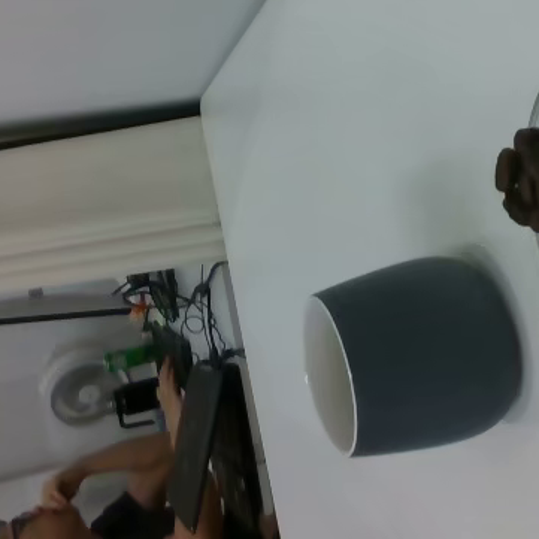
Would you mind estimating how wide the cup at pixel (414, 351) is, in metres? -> 0.112 metres or so.
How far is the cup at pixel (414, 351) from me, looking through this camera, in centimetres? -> The cup at pixel (414, 351) sits about 41.5 centimetres away.
